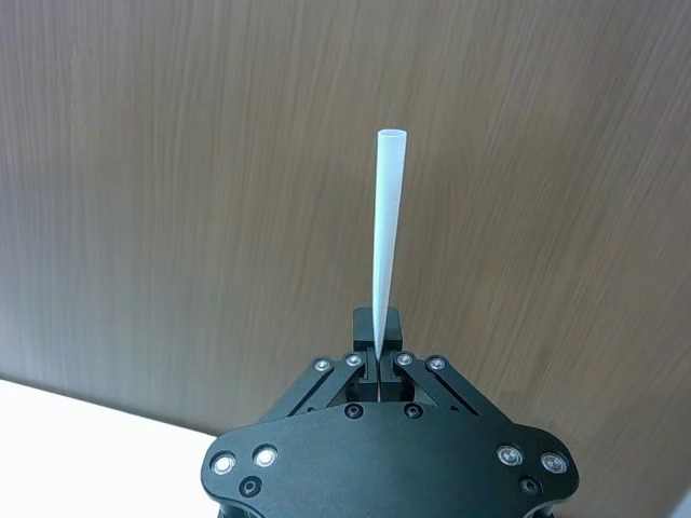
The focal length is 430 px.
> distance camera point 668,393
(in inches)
12.8
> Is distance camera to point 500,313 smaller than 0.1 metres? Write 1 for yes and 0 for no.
0
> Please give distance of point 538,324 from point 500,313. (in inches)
1.2
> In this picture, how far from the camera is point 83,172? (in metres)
0.329
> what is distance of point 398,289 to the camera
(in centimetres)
32.8
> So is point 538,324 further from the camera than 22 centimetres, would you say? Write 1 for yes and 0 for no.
1
